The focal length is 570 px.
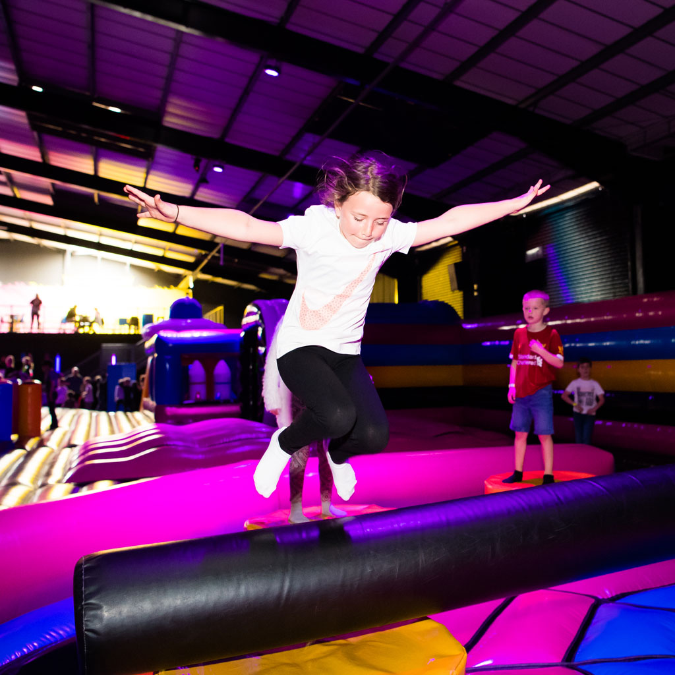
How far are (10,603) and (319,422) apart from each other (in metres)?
1.18

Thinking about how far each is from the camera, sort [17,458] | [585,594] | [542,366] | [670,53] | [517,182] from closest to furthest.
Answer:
[585,594]
[542,366]
[17,458]
[670,53]
[517,182]

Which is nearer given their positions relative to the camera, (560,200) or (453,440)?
(453,440)

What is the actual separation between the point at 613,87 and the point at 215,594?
600cm

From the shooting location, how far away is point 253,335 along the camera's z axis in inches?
190

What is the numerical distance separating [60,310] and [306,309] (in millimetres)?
18999

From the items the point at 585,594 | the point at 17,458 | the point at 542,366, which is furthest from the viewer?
the point at 17,458

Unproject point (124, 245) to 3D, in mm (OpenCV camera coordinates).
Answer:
(-6859, -2958, 18203)

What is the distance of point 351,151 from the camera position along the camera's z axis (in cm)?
792

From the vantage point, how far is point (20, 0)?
19.5ft

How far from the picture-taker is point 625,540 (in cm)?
162

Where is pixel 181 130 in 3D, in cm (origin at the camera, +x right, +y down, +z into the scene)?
(-228, -302, 827)

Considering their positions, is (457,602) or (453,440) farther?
(453,440)

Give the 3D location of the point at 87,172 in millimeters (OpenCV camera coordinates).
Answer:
(-5166, -3410, 11688)

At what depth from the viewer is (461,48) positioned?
525 centimetres

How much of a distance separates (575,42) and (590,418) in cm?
341

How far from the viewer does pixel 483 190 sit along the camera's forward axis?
8.32 meters

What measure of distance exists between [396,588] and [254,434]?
7.42 ft

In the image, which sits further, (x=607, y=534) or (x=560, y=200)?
(x=560, y=200)

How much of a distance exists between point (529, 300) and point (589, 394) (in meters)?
1.24

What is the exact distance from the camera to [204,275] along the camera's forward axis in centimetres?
1828

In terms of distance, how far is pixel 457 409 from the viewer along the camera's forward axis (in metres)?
5.17

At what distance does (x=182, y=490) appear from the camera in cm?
222
